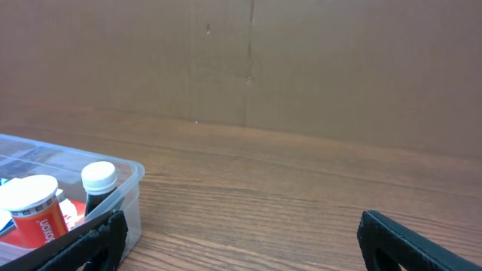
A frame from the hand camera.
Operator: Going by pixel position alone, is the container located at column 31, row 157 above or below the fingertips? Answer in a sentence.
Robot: The container located at column 31, row 157 appears above the fingertips in the picture.
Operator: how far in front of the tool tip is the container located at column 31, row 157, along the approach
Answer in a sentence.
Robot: Only counting the approach direction, the container located at column 31, row 157 is forward of the fingertip plane by 210mm.
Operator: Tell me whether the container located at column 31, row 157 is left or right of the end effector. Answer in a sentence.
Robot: The lateral correction needed for the container located at column 31, row 157 is to the left.
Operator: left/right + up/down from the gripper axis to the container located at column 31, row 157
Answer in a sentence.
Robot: The sideways and vertical offset from the gripper's axis to the container located at column 31, row 157 is 282mm left and 93mm down.
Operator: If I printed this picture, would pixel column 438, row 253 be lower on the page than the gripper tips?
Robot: Yes.
